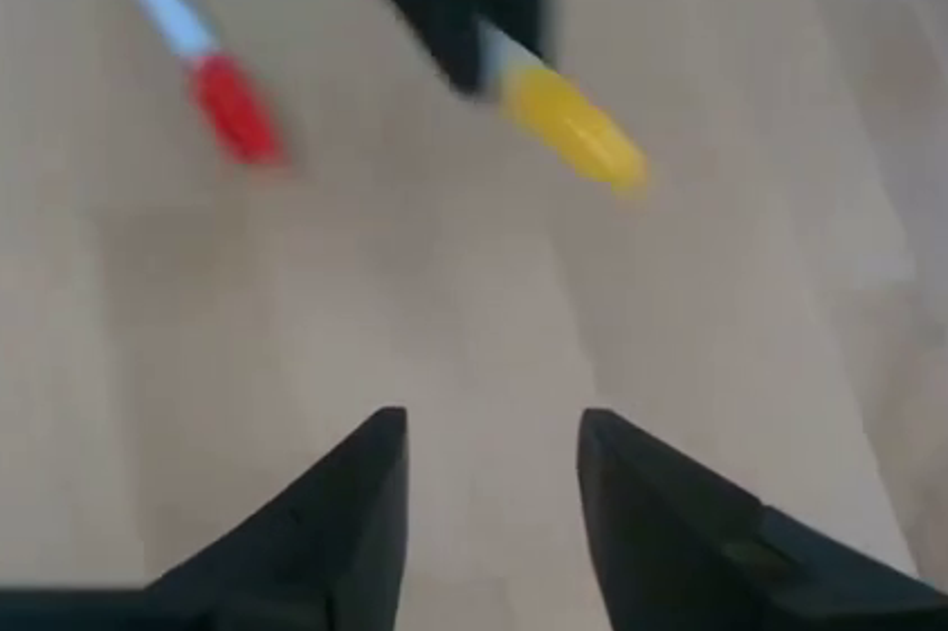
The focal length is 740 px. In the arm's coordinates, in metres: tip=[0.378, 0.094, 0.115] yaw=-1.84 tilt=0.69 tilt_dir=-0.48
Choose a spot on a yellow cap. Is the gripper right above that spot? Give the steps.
Yellow cap: pixel (567, 122)
Going straight down, the gripper lands at: (400, 515)
Error right in the image ≈ 0.017 m
Error up in the image ≈ 0.066 m
Image right, in the arm's axes = (cos(yaw), sin(yaw)) = (cos(-1.84), sin(-1.84)) = (-0.266, -0.964)
Image up, in the arm's axes = (-sin(yaw), cos(yaw)) = (0.964, -0.266)
Move = error right × image right + error up × image up = 0.017 × (-0.266, -0.964) + 0.066 × (0.964, -0.266) = (0.059, -0.034) m
Goal = tip + move = (0.378, 0.094) + (0.059, -0.034) = (0.437, 0.060) m
Length of the move = √(0.059² + (-0.034)²) = 0.068 m
Lined up (within 0.02 m)? 0.068 ≥ 0.02, so no
